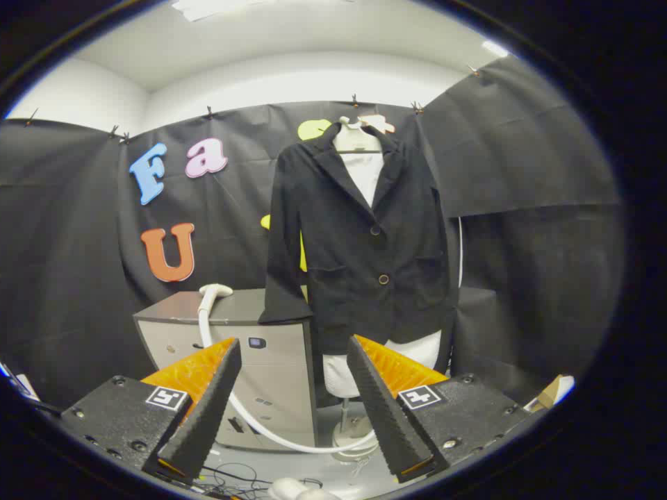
Q: Is the white shirt at [365, 171] less than 23 cm out from the lens? Return JSON.
A: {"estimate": false}
Q: Does the spot at pixel [258, 252] or the spot at pixel [288, 230] sit farther from the camera? Return JSON.
A: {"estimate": "spot at pixel [258, 252]"}
Q: how far away is the white shirt at [365, 171] from the spot at pixel [476, 350]
Report lengths in cm. Return JSON.
A: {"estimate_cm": 81.9}
Q: Need depth of the spot at pixel [207, 114] from the camera. Report lengths in cm. Return JSON.
A: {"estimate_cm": 60.6}
Q: Tell me the distance from the viewpoint to the spot at pixel [262, 232]. Report lengths in cm. Return JSON.
A: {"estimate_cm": 67.6}
